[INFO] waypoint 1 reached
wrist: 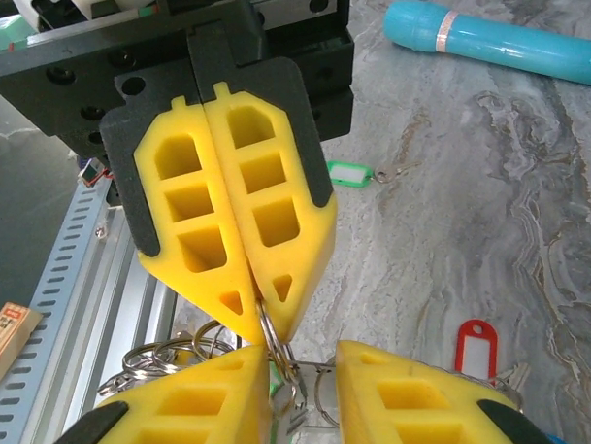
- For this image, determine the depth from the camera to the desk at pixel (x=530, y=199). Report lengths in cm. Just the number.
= 28
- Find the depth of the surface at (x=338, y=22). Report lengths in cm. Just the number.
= 12
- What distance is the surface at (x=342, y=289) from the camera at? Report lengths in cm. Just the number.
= 27
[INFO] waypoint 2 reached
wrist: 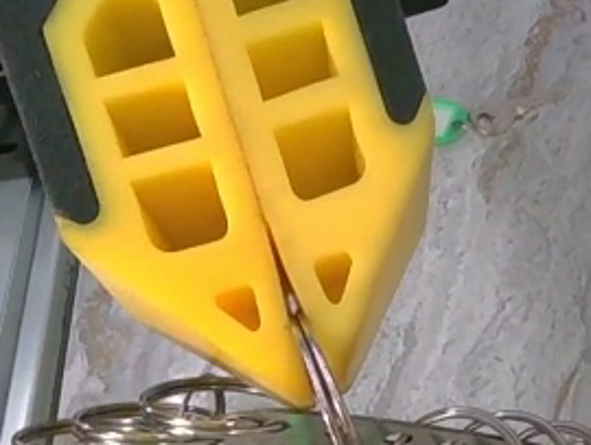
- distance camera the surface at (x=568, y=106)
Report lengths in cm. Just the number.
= 34
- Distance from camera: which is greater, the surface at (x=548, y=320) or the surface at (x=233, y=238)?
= surface at (x=548, y=320)
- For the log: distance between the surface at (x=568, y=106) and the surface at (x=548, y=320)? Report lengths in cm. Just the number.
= 10
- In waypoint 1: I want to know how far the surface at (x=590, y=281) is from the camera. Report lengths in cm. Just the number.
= 24
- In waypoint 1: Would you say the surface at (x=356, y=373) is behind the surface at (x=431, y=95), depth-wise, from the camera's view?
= No.
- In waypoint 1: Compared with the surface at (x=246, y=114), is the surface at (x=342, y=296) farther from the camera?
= Yes.
